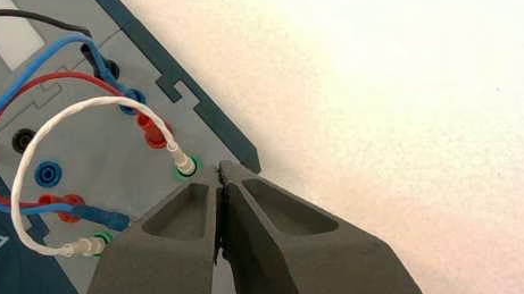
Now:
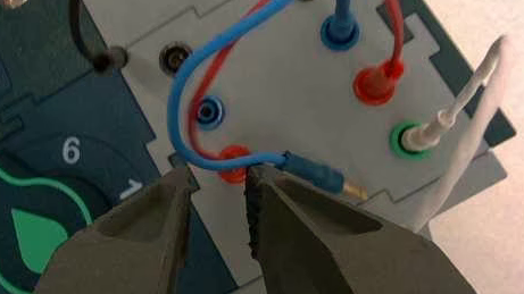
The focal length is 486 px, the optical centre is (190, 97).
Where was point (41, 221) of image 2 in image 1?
out of view
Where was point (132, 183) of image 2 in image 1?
[1, 238]
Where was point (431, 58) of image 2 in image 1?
[194, 108]
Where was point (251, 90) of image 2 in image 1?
[78, 153]
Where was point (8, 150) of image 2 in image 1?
out of view
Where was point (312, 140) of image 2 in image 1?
[122, 180]
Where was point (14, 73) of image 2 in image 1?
out of view
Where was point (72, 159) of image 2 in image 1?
out of view
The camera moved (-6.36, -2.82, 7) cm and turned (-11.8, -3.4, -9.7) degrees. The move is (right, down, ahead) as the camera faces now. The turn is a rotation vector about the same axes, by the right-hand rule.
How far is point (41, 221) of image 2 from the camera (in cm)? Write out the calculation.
Same point in image 1: out of view, so can't triangulate
Depth ~ 16.3 cm
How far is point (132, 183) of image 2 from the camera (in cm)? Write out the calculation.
Same point in image 1: (1, 238)
Lens distortion: small
Without the rotation = (1, 238) rotated by (11.8, 3.4, 9.7) degrees = (27, 103)
Shift in x = 27 - 132 = -105 px
Pixels from centre = 27 - 190 = -163 px
Depth = (focal length * move right - pixels from centre * move ahead) / shift = (486 * (-6.36) - (-163) * 7) / (-105) = (-3090.96 - (-1141)) / (-105) = -1949.96 / (-105) = 18.6 cm
